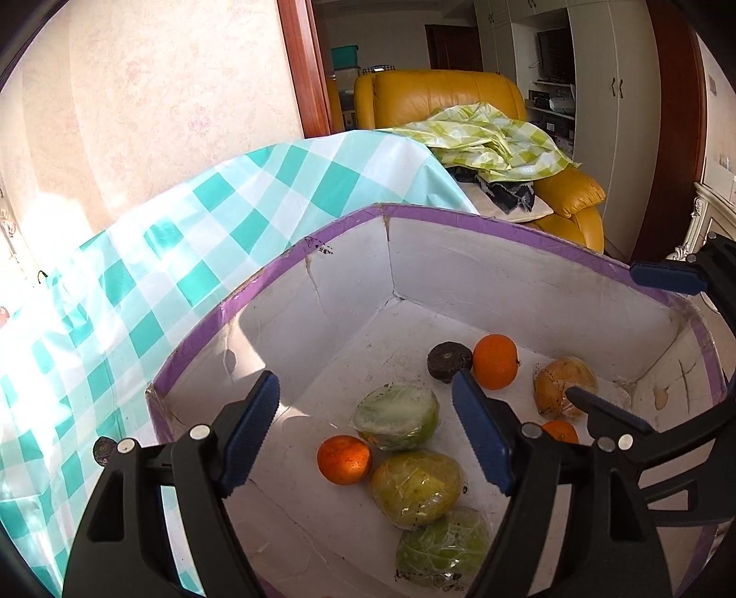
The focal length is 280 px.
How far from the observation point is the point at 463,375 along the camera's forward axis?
0.106m

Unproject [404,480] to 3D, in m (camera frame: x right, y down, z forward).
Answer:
(0.022, 0.106, 0.144)

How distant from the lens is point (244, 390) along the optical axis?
19.2 cm

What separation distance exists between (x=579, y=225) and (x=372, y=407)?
0.954 meters

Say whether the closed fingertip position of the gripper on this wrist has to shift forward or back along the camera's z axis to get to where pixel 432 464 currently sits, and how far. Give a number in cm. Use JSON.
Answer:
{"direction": "forward", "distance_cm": 2.2}

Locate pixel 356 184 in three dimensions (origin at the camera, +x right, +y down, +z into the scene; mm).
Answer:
(-11, -128, 289)

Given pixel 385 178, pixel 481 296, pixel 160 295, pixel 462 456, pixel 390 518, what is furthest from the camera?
pixel 160 295

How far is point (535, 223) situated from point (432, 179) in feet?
2.465

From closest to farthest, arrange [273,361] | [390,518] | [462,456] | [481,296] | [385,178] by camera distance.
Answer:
[390,518], [462,456], [273,361], [481,296], [385,178]

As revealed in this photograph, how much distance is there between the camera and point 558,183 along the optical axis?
2.498 feet

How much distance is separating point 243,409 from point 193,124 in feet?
2.546

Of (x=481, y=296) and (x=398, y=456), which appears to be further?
(x=481, y=296)

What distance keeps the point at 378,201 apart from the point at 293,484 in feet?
0.906

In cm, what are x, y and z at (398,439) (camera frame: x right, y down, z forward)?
(2.0, 8.6, 16.4)

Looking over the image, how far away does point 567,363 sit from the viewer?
7.47 inches

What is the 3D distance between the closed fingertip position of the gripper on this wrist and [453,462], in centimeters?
9.5

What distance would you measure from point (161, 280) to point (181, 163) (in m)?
0.464

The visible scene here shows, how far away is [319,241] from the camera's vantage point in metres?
0.222

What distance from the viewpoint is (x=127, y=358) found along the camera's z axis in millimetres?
294

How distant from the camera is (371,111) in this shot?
1.072 metres

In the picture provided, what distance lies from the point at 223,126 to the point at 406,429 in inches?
29.30

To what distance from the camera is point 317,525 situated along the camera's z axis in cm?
15.4

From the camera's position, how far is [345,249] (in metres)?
0.243

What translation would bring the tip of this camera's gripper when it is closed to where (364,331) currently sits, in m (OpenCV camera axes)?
(-0.002, -0.006, 0.154)

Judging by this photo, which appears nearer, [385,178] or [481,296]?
[481,296]

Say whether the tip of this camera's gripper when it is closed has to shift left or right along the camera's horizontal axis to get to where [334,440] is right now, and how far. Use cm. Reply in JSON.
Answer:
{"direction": "left", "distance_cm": 2.2}

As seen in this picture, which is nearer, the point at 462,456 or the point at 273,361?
the point at 462,456
